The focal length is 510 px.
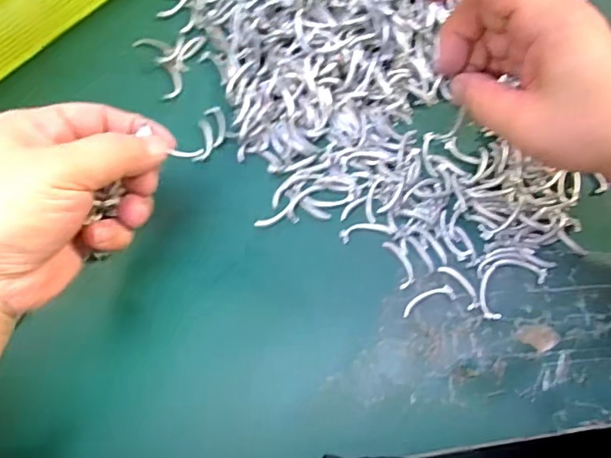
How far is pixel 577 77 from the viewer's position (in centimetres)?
20.2

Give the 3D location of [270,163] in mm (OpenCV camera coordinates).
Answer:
(-21, -41, 319)

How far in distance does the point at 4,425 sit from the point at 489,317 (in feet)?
0.83

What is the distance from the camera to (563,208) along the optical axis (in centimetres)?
28.7

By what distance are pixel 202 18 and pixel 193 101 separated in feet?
0.22

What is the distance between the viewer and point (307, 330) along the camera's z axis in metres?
0.28

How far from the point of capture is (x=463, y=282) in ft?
0.92

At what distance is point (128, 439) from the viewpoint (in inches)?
10.73

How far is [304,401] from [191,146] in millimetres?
169

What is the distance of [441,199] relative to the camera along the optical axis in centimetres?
29.9

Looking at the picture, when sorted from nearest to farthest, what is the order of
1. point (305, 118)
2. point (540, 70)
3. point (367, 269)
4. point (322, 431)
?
point (540, 70), point (322, 431), point (367, 269), point (305, 118)

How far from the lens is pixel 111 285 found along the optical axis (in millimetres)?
305

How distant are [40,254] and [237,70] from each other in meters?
0.18

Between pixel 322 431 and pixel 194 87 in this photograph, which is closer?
pixel 322 431

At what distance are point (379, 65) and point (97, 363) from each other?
9.38 inches

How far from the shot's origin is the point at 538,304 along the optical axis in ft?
0.90

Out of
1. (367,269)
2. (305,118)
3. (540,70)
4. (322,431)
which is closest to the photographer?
(540,70)

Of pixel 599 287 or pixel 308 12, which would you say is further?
pixel 308 12

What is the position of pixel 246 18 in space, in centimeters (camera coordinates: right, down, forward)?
(-3.8, -14.1, 34.6)

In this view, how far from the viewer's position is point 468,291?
27.7 cm

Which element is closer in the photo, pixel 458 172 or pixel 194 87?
pixel 458 172

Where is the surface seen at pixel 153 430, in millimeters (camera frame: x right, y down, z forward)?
(-78, 105, 274)

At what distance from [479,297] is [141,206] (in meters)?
0.18
